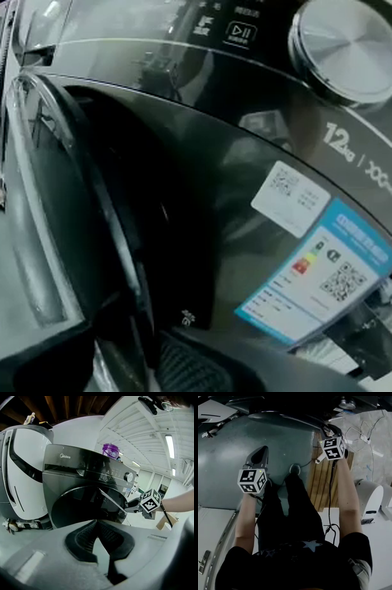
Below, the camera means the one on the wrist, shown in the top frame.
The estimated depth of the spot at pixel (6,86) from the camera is 16.7 inches.
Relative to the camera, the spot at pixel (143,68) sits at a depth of 5.5 inches.
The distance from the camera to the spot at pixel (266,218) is 5.1 inches.
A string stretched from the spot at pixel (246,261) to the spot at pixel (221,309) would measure 2.0 inches.
